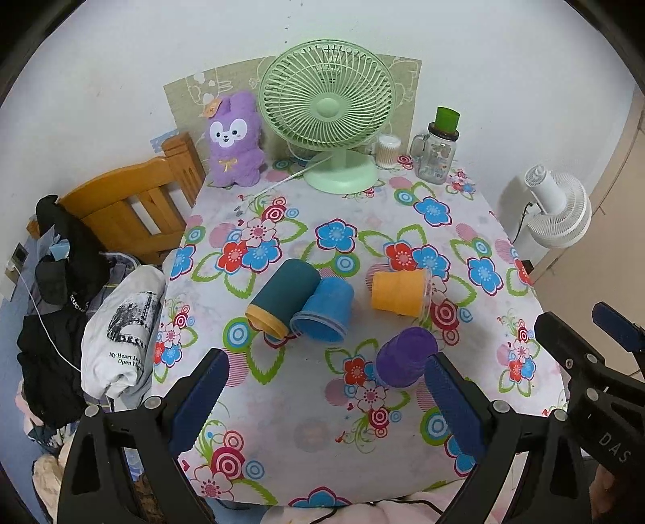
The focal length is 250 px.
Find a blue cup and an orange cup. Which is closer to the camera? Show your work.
Blue cup: at (323, 319), depth ≈ 28.4 cm
Orange cup: at (399, 292), depth ≈ 32.0 cm
Comparison: 28.4 < 32.0
Closer to the camera: blue cup
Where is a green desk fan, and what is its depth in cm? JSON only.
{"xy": [325, 97], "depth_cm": 29.2}
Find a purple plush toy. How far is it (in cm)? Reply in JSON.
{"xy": [236, 124], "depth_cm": 43.3}
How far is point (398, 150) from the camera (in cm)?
52.3
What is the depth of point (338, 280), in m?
0.34
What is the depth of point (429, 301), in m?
0.37
